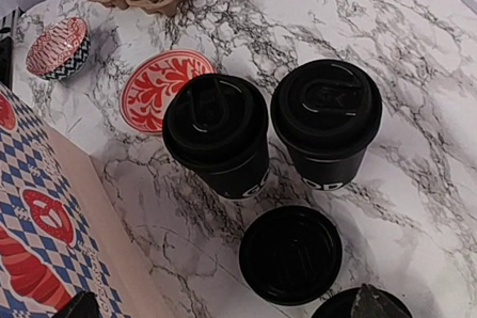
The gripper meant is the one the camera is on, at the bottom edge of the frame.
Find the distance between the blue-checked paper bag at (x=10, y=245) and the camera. About 16.6 cm.
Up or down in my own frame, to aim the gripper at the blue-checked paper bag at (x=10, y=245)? Down.
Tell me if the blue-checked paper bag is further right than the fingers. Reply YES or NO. NO.
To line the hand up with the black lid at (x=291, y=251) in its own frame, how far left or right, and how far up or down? 6.1 cm right, 14.8 cm down.
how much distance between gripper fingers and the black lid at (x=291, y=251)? About 23.2 cm.
